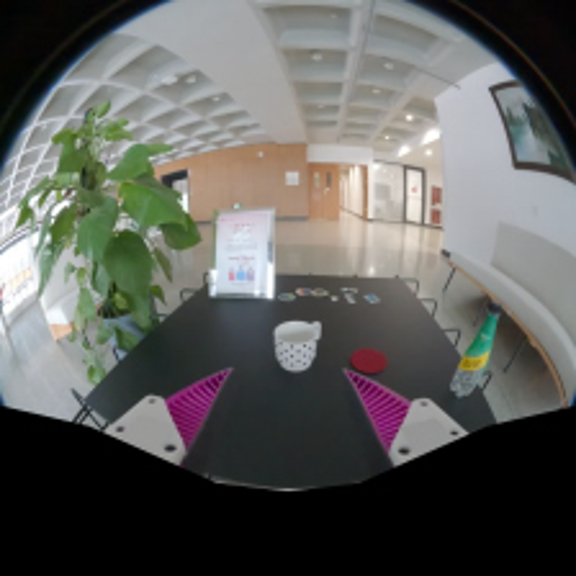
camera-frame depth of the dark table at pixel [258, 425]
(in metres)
0.325 m
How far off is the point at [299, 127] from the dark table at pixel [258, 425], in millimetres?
6241 mm
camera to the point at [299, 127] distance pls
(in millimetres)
4750 mm
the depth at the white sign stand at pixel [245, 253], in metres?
0.810 m
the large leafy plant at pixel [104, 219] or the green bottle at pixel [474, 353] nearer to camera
the green bottle
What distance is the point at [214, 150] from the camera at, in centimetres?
642.1 cm
